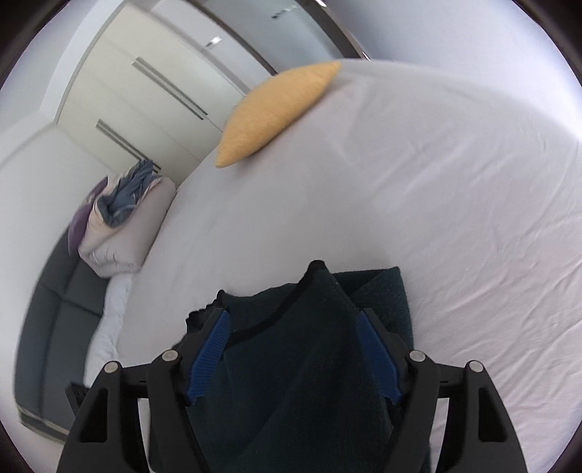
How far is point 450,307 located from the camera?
12.5 cm

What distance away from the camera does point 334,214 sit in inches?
9.84

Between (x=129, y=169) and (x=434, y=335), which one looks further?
(x=129, y=169)

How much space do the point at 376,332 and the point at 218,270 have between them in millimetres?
330

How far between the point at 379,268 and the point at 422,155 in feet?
0.46

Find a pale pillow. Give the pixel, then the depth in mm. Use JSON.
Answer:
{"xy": [124, 233], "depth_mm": 924}

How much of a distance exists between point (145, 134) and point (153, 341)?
2.11 meters

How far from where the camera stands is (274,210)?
1.121 feet

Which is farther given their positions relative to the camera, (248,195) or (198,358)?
(248,195)

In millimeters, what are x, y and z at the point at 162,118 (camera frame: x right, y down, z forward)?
(-1232, -1261, 1547)

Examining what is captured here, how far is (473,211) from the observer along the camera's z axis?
0.14 meters

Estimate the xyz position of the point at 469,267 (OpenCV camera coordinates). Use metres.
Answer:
(0.131, 0.011, 0.128)

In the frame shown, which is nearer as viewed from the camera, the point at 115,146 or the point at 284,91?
the point at 284,91

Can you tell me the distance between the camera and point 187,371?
6.3 centimetres

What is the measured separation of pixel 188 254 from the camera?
0.52 m

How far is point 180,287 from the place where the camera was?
1.514ft

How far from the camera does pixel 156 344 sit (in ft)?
1.40

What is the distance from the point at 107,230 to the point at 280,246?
1.11 metres

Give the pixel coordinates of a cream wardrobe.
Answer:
[120,91]
